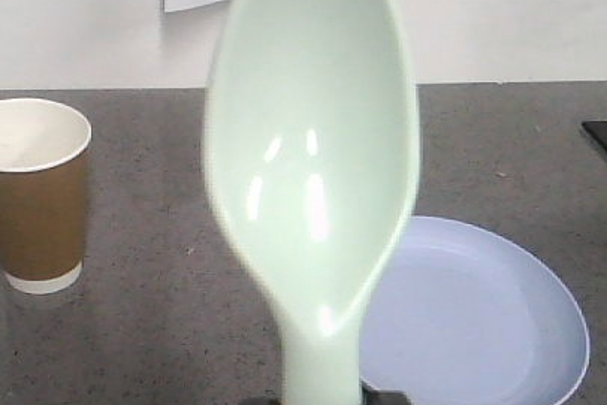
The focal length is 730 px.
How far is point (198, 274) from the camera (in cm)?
61.8
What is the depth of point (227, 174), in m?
0.132
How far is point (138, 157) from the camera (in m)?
0.724
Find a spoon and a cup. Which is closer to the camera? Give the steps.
Spoon: at (313, 145), depth: about 13.9 cm
Cup: at (21, 145), depth: about 51.3 cm
Comparison: 13.9 < 51.3
Closer to the camera: spoon
